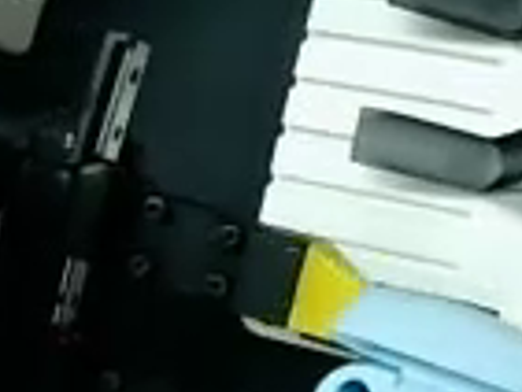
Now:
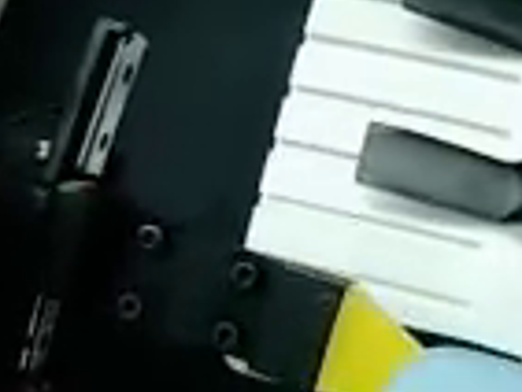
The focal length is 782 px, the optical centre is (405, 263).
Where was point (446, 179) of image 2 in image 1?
[432, 155]
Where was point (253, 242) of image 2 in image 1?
[267, 216]
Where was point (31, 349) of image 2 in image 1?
[63, 305]
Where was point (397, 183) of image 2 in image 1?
[388, 160]
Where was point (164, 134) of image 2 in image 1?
[179, 124]
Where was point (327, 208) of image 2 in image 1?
[332, 186]
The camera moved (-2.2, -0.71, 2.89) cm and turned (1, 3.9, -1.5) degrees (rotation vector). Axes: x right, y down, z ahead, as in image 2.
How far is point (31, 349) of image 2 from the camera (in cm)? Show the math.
Same point in image 1: (63, 305)
Lens distortion: too large to triangulate
Estimated depth ≈ 14.7 cm
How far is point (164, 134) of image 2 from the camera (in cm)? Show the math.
Same point in image 1: (179, 124)
Lens distortion: too large to triangulate
Estimated depth ≈ 28.4 cm
